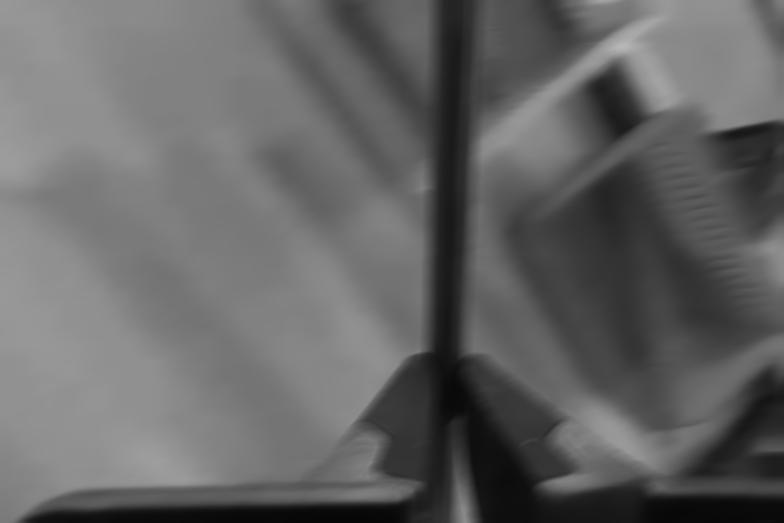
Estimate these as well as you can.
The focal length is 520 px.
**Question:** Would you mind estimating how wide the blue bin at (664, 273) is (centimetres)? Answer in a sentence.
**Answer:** For the blue bin at (664, 273), the width is 12.2 centimetres.

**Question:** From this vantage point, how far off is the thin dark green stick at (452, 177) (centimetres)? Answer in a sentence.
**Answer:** The image puts the thin dark green stick at (452, 177) at a depth of 8.8 centimetres.

